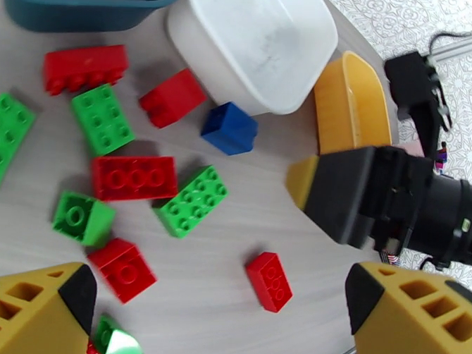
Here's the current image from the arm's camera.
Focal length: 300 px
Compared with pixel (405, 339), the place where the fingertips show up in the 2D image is higher.
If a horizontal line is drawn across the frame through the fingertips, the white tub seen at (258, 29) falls above it.
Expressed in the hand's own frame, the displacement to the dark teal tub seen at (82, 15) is 0.093 metres left, 0.083 metres up and 0.146 metres forward.
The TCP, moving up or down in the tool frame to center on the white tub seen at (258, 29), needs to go 0.050 metres up.
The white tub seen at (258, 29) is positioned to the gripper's right.
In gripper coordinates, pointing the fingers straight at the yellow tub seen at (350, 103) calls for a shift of 0.180 metres right and 0.030 metres down.
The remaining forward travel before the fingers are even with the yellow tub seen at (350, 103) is 0.277 metres.
